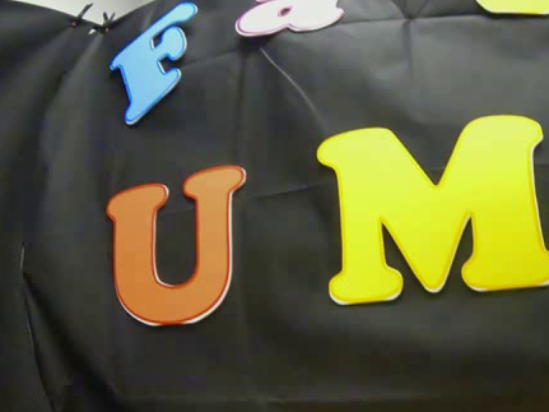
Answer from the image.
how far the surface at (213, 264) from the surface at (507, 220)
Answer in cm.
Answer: 44.8 centimeters
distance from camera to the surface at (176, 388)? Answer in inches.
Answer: 24.5 inches
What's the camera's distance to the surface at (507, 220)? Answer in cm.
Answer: 49.0 centimeters
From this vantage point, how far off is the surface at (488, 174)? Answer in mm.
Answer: 517 millimeters
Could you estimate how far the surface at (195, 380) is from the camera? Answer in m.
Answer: 0.611 meters
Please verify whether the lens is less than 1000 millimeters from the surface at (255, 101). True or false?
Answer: True
